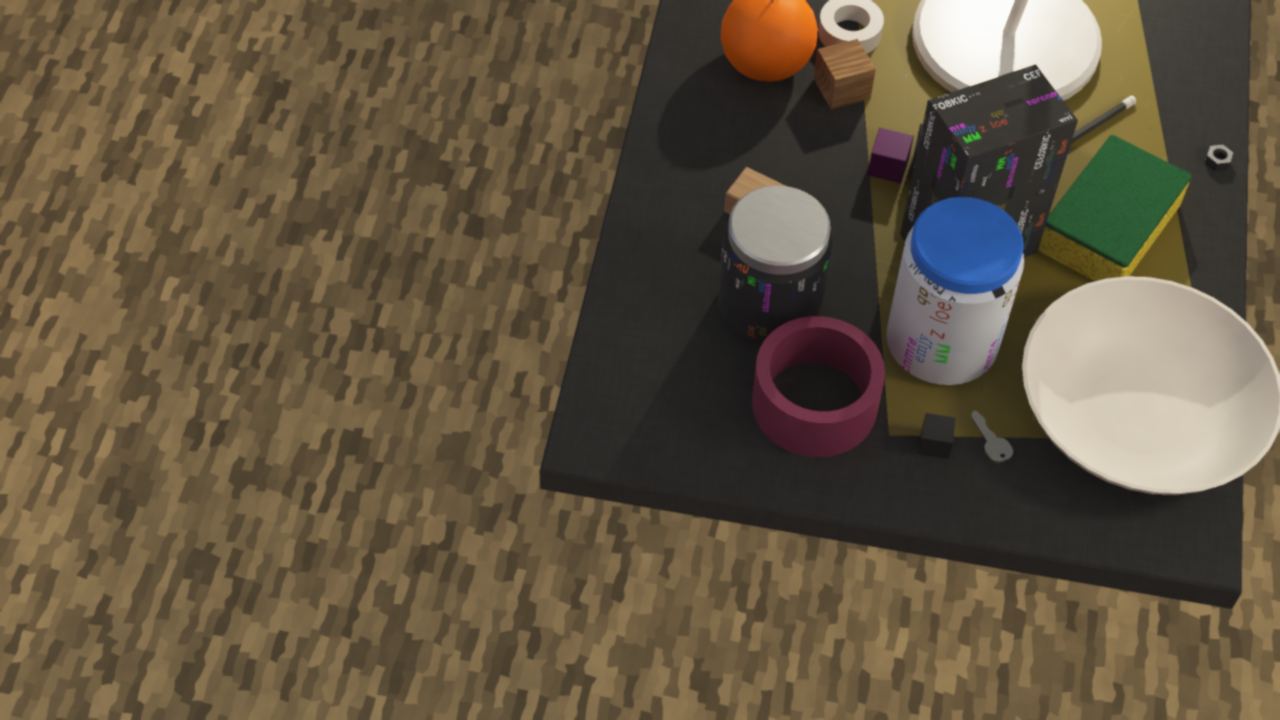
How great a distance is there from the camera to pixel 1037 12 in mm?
1684

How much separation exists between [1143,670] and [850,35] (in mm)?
941

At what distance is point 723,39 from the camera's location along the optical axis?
1.628m

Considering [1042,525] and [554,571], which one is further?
[554,571]

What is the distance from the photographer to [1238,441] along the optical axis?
1.439 meters

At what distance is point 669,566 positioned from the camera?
229.0 centimetres

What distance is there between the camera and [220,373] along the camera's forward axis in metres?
2.434

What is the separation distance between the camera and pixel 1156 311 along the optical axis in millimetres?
1498

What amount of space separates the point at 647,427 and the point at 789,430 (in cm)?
11.0

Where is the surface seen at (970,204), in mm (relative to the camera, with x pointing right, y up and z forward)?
(243, 114, 1415)

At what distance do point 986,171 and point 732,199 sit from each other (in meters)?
0.225

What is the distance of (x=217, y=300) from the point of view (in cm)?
249.8

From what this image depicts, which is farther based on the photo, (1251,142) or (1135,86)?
(1251,142)

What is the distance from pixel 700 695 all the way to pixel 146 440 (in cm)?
75.8

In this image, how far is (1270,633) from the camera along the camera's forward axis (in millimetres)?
2254

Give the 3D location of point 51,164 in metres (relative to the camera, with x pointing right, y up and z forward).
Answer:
(-0.803, 0.267, 2.621)
